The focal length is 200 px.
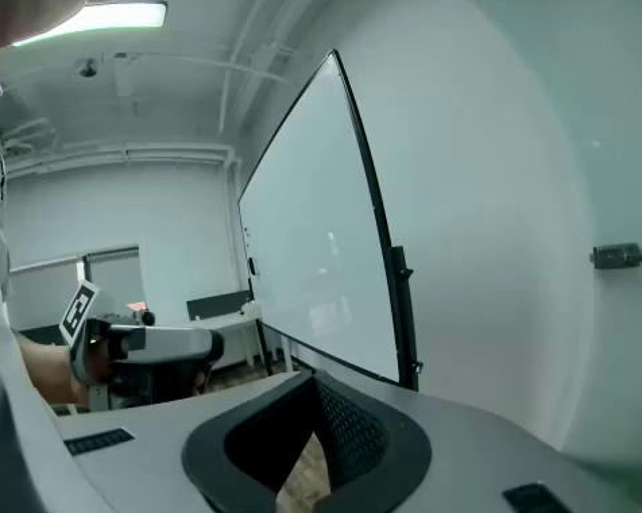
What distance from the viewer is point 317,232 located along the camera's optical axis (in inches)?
23.77

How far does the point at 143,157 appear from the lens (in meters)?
1.755

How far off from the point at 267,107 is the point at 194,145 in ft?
3.249

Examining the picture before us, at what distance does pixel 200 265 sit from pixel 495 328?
255.1 cm

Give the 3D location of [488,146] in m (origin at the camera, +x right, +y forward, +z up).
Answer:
(0.648, 0.605, 0.434)

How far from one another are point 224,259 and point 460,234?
2313 mm

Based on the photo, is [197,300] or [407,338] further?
[197,300]

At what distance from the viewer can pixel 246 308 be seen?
1.214 meters

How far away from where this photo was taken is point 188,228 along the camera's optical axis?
2.101m

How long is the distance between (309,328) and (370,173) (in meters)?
0.556

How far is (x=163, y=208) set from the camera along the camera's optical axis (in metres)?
1.976

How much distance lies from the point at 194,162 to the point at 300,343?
2.661 meters

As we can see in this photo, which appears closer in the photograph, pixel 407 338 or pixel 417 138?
pixel 407 338

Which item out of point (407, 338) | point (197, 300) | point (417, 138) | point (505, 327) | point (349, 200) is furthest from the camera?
point (197, 300)

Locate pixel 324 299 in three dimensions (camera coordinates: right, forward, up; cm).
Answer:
(1.0, 61.5, -13.1)

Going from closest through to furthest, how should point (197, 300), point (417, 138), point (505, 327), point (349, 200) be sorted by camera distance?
point (349, 200) < point (505, 327) < point (417, 138) < point (197, 300)

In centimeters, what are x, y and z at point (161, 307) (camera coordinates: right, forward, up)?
(-166.1, 175.5, -51.0)

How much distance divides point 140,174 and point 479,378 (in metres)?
3.444

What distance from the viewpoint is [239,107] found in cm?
215.4

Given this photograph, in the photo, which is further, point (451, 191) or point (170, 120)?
point (170, 120)

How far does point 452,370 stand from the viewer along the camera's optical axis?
82.0cm

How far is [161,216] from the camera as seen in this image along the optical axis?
1.943 m

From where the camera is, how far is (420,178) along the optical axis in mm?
881
